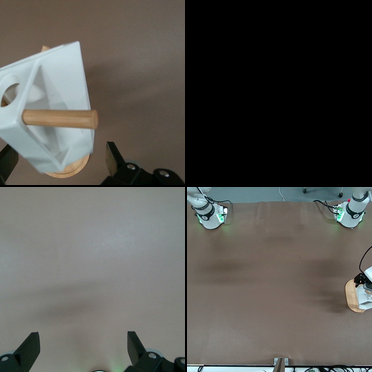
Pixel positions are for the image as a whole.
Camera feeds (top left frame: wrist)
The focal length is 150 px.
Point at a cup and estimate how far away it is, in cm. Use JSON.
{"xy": [58, 84], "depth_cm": 11.0}
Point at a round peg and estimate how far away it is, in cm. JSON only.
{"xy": [66, 118], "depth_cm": 7.4}
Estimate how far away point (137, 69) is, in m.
0.356
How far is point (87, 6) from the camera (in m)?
0.361
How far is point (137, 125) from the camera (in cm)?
35.5
